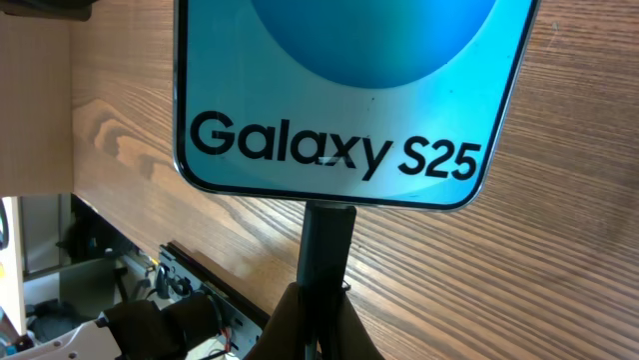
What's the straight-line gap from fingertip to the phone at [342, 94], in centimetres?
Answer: around 6cm
